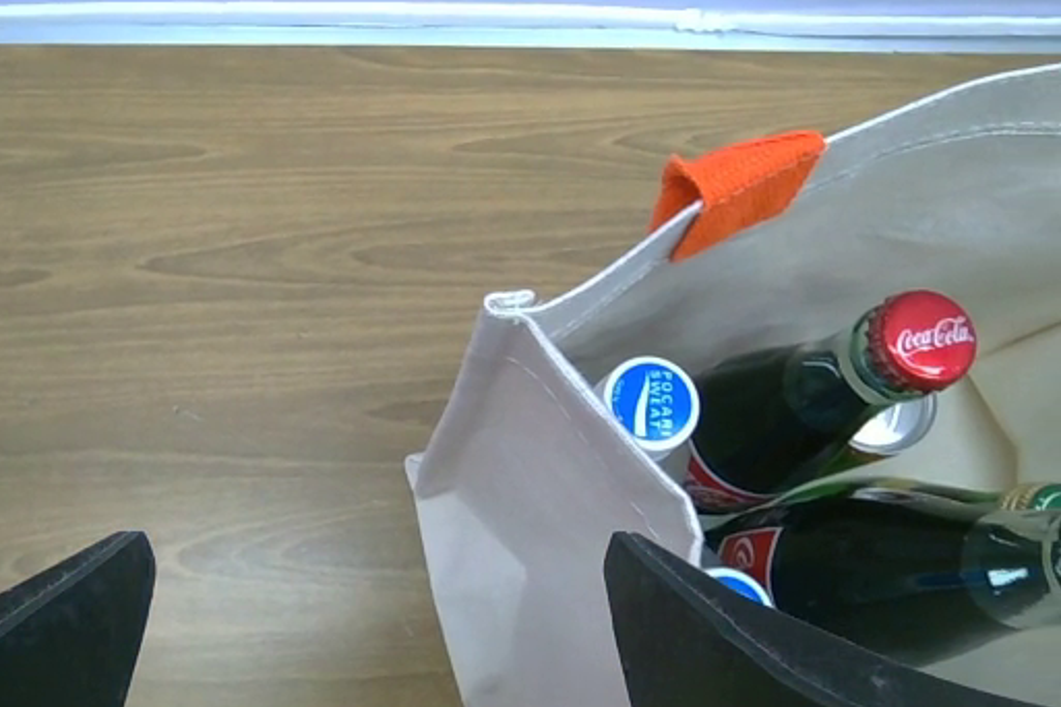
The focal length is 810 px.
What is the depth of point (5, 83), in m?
0.481
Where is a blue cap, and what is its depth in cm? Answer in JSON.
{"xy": [650, 397], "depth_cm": 24.0}
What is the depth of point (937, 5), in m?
0.517
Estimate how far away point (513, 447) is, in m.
0.270
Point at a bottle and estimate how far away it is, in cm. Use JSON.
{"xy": [784, 408], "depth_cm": 26.4}
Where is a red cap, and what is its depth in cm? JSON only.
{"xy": [923, 335], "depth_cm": 21.0}
